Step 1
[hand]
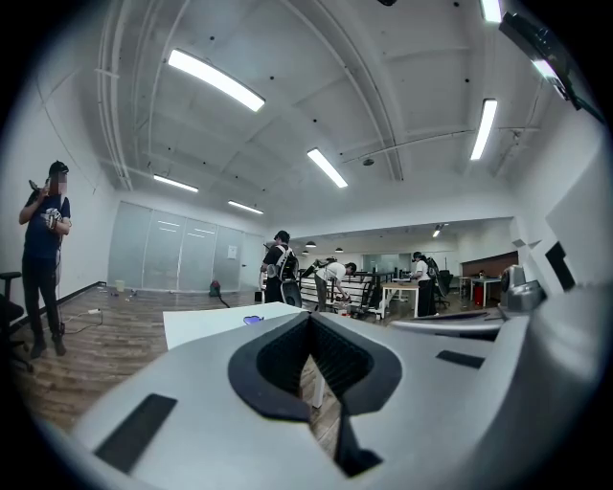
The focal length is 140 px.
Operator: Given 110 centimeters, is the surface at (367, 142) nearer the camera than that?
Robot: no
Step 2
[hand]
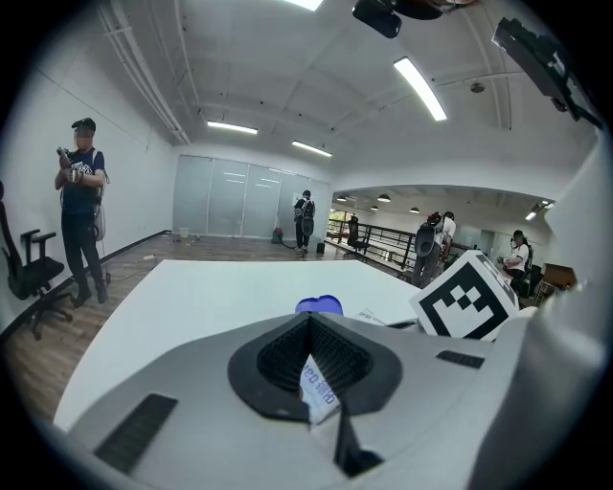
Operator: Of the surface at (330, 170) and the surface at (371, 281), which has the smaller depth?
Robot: the surface at (371, 281)
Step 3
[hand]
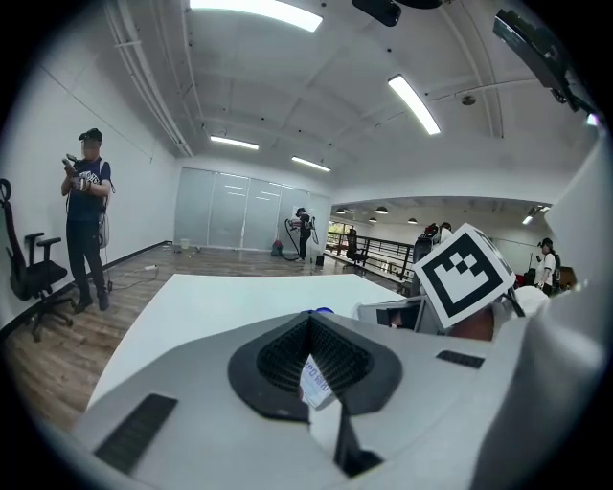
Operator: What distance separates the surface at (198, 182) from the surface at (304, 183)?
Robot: 350 centimeters
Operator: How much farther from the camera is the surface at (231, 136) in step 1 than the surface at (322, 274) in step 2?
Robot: 197 centimeters
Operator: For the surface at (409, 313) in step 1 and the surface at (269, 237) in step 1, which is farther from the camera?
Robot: the surface at (269, 237) in step 1
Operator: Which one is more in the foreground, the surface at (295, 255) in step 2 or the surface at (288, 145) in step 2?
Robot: the surface at (295, 255) in step 2
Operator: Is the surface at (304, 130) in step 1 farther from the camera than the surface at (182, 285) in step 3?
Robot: yes
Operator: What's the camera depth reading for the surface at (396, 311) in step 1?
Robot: 325 centimeters
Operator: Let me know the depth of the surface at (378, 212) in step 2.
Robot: 542 centimeters
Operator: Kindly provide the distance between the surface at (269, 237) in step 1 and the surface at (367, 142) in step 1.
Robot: 491 centimeters
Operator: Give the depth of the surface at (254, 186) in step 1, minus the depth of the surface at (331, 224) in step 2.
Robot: -124 centimeters
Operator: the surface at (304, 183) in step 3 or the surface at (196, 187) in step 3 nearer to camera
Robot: the surface at (196, 187) in step 3
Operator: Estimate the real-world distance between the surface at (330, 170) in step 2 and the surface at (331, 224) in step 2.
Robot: 217 centimeters
